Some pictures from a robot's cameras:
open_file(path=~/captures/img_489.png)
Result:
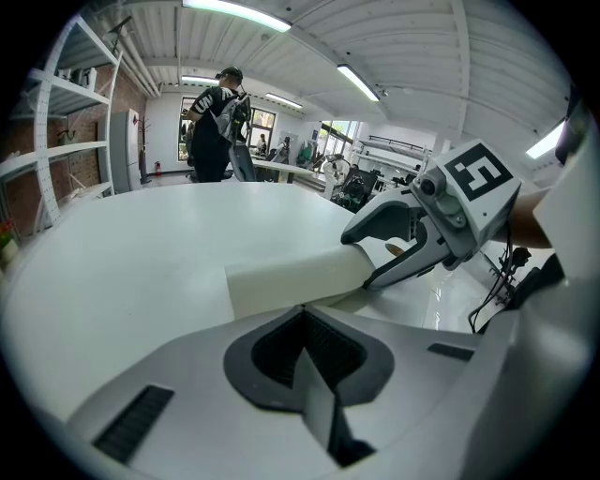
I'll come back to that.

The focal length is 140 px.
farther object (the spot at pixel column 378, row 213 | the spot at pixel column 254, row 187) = spot at pixel column 254, row 187
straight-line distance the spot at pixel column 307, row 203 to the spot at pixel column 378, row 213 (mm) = 276
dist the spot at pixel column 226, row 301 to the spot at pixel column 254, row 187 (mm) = 418
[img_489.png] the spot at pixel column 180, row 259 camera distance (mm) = 142
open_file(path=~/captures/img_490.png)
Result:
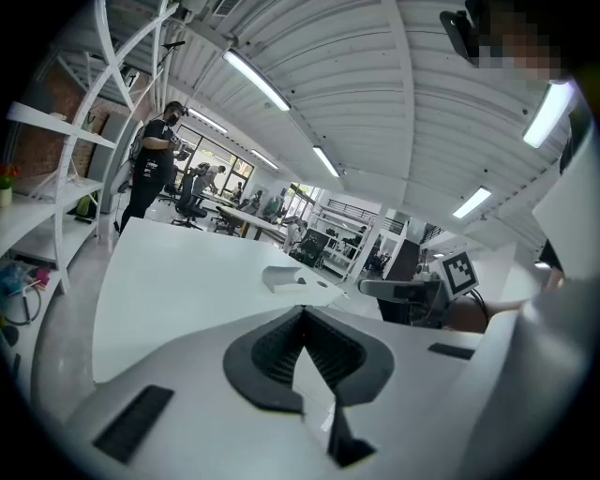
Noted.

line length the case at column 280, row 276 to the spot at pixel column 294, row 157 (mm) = 4543
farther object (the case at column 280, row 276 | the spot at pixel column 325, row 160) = spot at pixel column 325, row 160
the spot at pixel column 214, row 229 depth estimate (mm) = 3230
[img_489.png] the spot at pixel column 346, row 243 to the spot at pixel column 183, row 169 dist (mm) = 5577
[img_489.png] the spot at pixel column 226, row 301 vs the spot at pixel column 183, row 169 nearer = spot at pixel column 226, row 301
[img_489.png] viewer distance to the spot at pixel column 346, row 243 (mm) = 186
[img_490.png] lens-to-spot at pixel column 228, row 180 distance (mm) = 4769
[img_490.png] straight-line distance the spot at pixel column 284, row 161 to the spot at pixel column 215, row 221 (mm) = 2976
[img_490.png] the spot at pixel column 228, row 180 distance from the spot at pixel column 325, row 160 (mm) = 3768
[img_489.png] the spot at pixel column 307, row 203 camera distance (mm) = 422
